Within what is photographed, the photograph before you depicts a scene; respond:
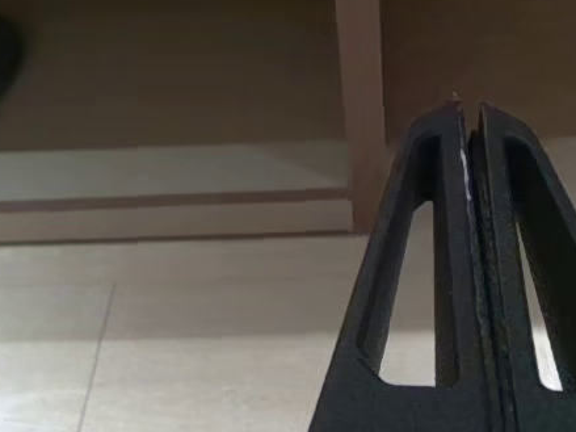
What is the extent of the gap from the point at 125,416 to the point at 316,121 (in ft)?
1.214

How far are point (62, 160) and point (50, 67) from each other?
0.553 ft

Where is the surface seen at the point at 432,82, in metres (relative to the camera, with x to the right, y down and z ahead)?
(0.189, -0.175, 1.083)

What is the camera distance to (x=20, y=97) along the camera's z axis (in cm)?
104.8

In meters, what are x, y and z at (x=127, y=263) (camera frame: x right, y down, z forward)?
(-0.169, 0.049, 0.962)

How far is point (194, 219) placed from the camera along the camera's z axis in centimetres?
94.3

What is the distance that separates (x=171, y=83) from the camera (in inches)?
40.68

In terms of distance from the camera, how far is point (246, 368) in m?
0.859

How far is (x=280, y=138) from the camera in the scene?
952 millimetres

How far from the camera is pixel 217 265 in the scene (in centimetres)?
94.4

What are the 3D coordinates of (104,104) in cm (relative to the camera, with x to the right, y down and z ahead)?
(-20.9, -13.3, 102.1)

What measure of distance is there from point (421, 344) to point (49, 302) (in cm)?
40.4

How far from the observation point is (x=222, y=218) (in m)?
0.937

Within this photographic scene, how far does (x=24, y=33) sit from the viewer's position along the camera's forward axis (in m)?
1.126

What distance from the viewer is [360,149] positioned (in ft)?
2.776

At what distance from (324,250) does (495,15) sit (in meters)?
0.460
